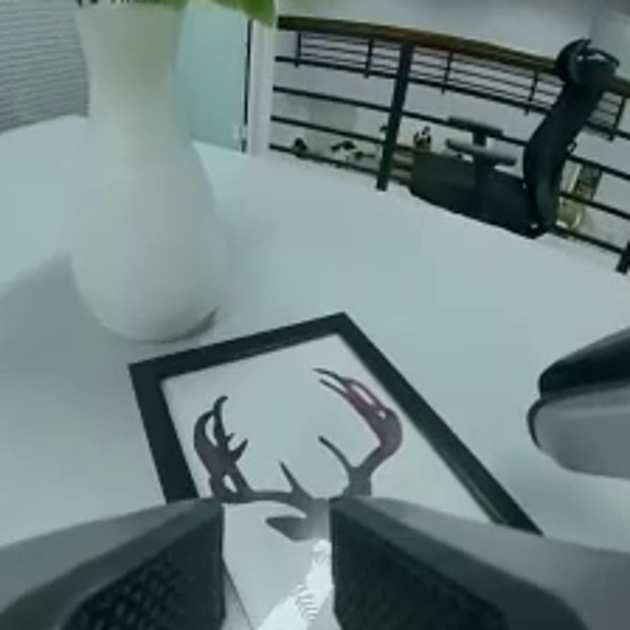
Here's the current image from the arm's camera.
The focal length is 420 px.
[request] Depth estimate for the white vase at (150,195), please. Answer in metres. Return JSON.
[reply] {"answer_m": 0.221}
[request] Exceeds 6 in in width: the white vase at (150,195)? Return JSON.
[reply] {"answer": false}
